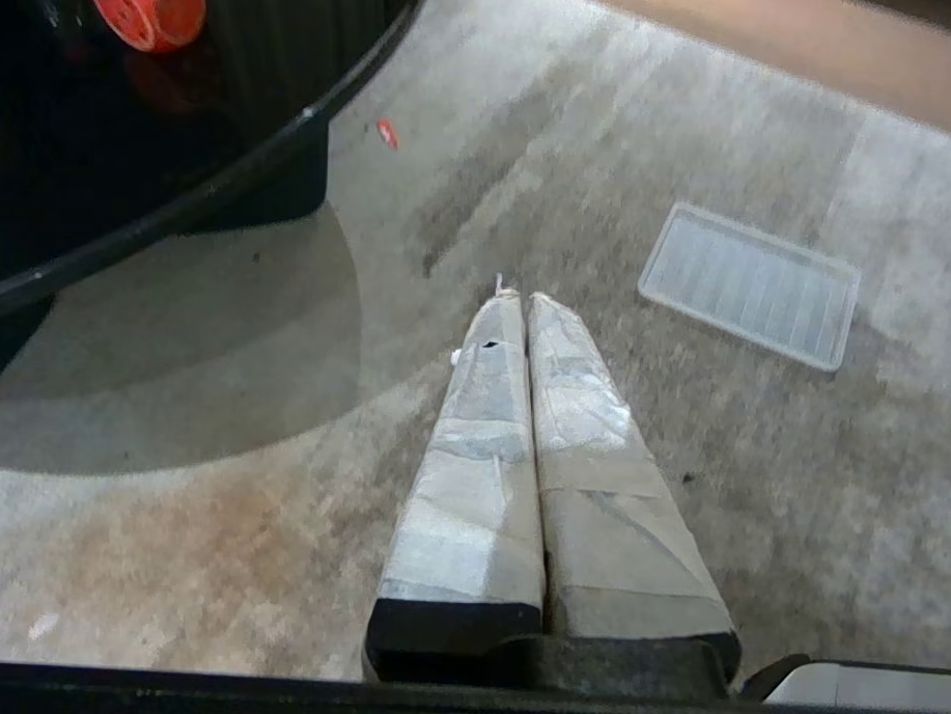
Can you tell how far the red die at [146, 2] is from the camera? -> 0.406 m.
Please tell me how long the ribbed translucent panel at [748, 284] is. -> 0.273 m.
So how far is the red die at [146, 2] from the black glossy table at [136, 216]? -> 0.148 m.
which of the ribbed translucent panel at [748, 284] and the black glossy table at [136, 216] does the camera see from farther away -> The ribbed translucent panel.
